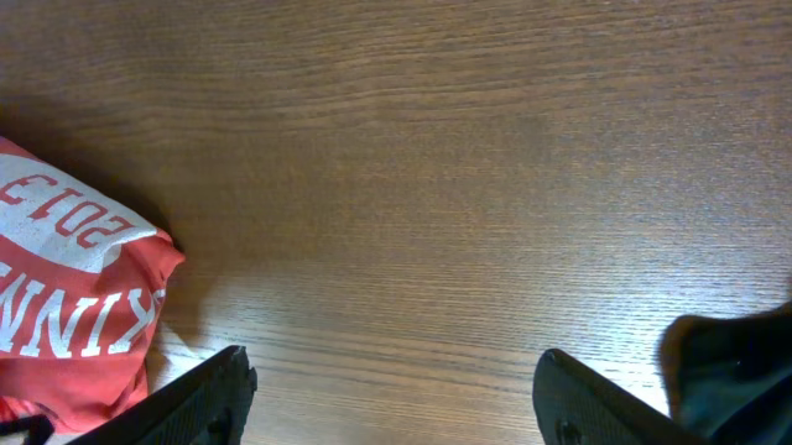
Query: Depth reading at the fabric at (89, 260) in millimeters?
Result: Roughly 230 millimeters from the viewpoint.
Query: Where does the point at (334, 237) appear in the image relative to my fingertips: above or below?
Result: The point at (334, 237) appears above the fingertips in the image.
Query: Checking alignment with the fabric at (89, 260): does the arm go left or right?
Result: Left.
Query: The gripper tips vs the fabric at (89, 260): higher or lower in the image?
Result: In the image, the gripper tips appear lower than the fabric at (89, 260).
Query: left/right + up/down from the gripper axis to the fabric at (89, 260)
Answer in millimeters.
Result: Go 176 millimeters to the left and 45 millimeters down.
